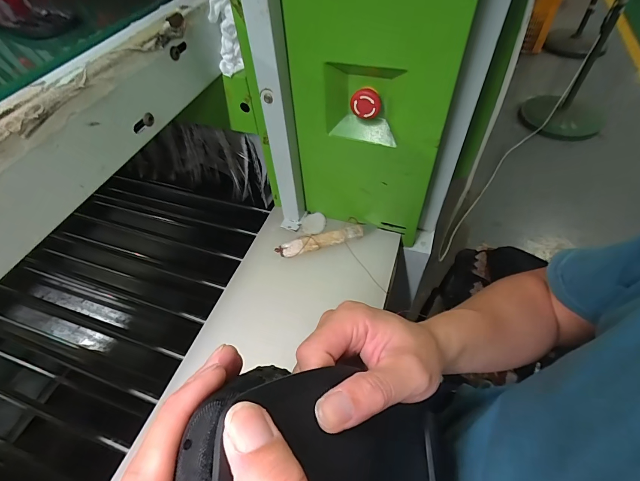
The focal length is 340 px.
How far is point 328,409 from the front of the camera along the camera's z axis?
0.18 meters

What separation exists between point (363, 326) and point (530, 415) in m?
0.19

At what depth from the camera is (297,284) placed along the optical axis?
0.52m

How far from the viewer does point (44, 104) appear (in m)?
0.26

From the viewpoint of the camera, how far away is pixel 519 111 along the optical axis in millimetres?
2068

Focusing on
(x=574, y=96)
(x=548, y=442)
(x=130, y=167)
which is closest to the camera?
(x=548, y=442)

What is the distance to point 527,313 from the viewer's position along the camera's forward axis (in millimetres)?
351

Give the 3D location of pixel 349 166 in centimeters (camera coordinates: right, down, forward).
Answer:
(4.3, -10.9, 49.8)

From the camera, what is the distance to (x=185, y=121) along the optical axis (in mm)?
559

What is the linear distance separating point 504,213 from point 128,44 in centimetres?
162.4

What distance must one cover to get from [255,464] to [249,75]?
0.43 metres

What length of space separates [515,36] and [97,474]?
932 mm

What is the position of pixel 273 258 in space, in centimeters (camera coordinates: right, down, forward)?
(-7.6, 3.0, 55.4)

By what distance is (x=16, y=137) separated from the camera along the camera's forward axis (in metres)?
0.24

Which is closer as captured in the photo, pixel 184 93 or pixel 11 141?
pixel 11 141

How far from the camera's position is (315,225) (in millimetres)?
592

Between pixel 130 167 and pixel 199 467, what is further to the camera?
pixel 130 167

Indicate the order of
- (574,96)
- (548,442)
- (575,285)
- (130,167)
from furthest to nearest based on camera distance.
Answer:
(574,96), (130,167), (575,285), (548,442)

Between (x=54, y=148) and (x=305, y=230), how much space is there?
367 mm

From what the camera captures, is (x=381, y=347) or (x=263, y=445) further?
(x=381, y=347)

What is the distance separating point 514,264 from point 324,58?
0.63 metres

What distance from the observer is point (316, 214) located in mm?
602

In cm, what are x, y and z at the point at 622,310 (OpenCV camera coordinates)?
(24.0, 5.6, 26.8)
